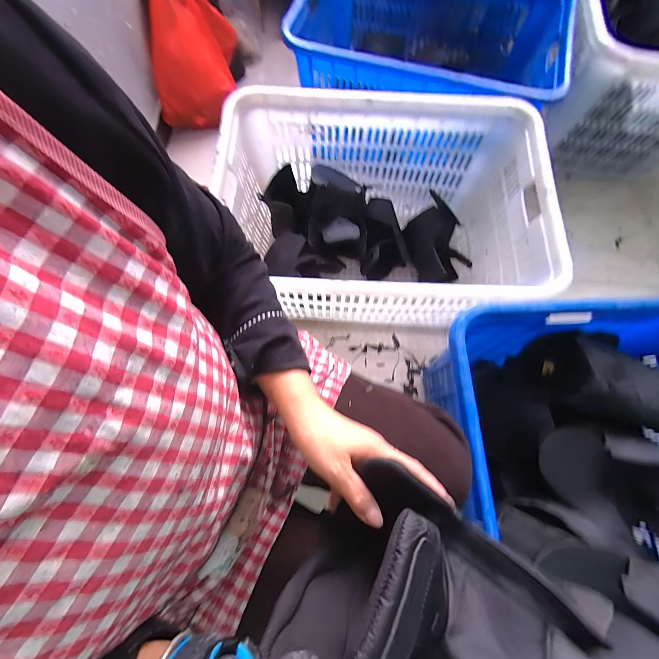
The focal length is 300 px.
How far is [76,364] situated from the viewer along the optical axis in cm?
13.8

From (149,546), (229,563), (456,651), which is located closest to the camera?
(149,546)

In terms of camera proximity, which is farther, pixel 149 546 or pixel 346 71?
pixel 346 71

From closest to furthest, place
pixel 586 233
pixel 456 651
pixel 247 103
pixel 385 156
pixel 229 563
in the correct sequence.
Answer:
1. pixel 456 651
2. pixel 229 563
3. pixel 247 103
4. pixel 385 156
5. pixel 586 233

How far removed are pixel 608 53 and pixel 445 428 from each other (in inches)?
43.55

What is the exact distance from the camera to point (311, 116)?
0.747 meters

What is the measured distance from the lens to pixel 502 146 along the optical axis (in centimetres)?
79.9

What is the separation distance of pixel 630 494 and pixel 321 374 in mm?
663

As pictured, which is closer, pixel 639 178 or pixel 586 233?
pixel 586 233

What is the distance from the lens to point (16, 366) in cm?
12.3

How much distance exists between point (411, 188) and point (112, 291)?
1.020 m

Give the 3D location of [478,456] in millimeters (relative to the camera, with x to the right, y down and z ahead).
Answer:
(240, 205, 479)

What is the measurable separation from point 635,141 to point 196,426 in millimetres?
1528

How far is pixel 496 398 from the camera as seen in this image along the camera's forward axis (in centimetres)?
75.0

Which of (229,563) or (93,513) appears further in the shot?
(229,563)

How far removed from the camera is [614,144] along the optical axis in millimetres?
1005

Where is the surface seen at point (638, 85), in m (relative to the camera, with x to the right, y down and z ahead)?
(0.864, -0.682, 0.830)

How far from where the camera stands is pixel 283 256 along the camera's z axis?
0.895 m

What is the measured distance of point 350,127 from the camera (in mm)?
785

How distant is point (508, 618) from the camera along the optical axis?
0.231m

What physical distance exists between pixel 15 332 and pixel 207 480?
164 millimetres

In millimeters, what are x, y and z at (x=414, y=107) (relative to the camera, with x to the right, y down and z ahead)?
(209, -546, 730)

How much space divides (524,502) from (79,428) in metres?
0.779
